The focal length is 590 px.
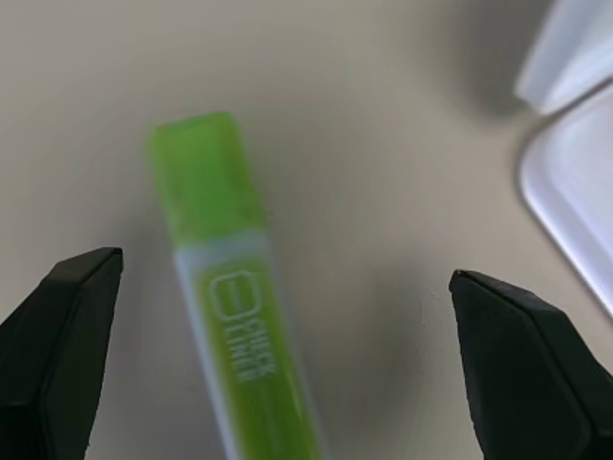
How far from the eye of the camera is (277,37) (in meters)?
0.169

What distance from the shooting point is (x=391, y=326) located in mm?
157

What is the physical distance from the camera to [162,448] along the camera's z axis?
0.478 ft

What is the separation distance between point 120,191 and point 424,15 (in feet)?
0.323

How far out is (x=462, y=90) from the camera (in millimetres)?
169

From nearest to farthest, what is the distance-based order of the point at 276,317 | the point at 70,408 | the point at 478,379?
1. the point at 70,408
2. the point at 478,379
3. the point at 276,317

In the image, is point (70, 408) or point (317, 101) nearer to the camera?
point (70, 408)

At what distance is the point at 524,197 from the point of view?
0.540 ft

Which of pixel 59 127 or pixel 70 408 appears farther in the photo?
pixel 59 127

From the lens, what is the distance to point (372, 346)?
15.6cm

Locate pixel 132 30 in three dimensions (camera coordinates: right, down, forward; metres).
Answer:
(-0.050, -0.057, 0.167)

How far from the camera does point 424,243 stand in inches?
6.36

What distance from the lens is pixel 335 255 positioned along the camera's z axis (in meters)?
0.160

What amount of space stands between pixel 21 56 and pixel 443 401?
5.94 inches

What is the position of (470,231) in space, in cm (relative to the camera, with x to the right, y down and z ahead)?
(4.3, 0.1, 16.3)

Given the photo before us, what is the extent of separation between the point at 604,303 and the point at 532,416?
3.17 inches

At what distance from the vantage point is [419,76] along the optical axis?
0.556 ft

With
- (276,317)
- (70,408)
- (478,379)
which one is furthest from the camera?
(276,317)

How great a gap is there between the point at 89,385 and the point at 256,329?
0.051 metres

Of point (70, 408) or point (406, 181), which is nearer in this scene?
point (70, 408)

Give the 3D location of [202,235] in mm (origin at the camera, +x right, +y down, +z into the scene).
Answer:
(-27, 2, 147)

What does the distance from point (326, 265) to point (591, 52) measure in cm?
8.1
